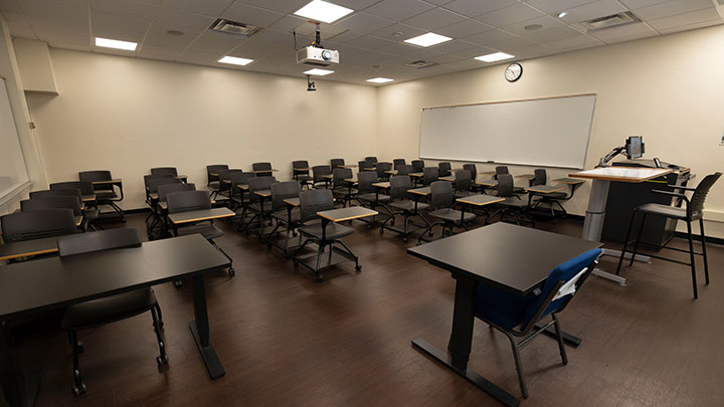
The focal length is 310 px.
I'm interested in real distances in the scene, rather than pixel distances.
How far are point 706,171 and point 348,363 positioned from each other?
234 inches

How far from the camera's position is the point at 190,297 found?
309cm

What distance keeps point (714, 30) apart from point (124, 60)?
31.8 feet

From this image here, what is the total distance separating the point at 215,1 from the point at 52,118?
172 inches

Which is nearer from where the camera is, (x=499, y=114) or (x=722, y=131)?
(x=722, y=131)

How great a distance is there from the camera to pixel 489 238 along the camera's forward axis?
2.35 meters

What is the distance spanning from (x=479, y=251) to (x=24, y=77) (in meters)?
7.24

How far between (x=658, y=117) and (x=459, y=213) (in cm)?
365

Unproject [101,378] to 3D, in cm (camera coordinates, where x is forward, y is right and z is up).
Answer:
(205, -171, -115)

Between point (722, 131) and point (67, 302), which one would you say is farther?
point (722, 131)

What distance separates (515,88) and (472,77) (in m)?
1.09

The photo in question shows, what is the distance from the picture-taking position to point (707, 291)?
3236mm

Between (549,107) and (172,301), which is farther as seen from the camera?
(549,107)

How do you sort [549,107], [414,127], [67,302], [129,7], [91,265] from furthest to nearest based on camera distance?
1. [414,127]
2. [549,107]
3. [129,7]
4. [91,265]
5. [67,302]

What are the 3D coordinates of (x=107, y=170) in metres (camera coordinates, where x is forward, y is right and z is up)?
(6.17, -5.03, 0.65)

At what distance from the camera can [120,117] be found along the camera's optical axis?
614 centimetres

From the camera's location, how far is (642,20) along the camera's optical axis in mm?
4203

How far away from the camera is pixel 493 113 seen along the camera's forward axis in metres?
7.09

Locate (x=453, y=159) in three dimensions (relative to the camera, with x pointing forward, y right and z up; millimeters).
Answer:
(8078, 2348, 1142)

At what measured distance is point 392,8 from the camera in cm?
378

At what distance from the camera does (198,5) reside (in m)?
3.69

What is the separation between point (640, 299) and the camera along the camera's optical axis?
10.1 feet

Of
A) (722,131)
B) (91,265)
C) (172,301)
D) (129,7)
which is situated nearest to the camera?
(91,265)
